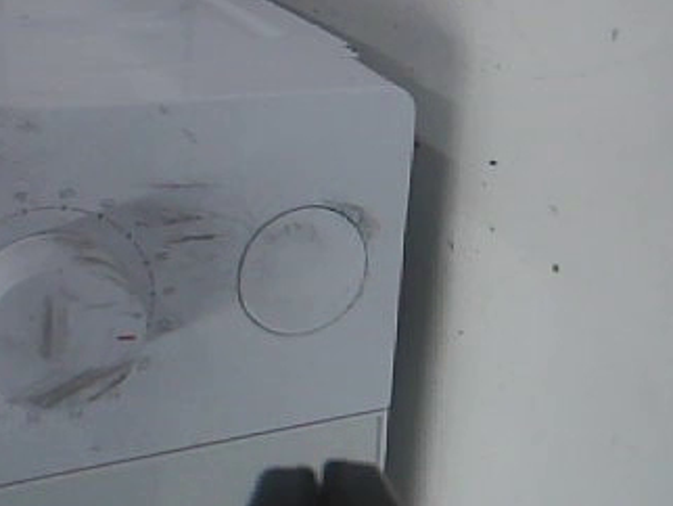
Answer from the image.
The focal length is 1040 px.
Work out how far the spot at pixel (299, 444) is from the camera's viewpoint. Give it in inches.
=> ~11.2 in
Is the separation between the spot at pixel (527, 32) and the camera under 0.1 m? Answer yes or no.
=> No
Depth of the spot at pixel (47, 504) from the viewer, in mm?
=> ~260 mm
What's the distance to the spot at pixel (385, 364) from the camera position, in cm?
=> ~28.5 cm
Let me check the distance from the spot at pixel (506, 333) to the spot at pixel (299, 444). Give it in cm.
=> ~6.6 cm
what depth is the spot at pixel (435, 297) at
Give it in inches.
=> ~11.6 in
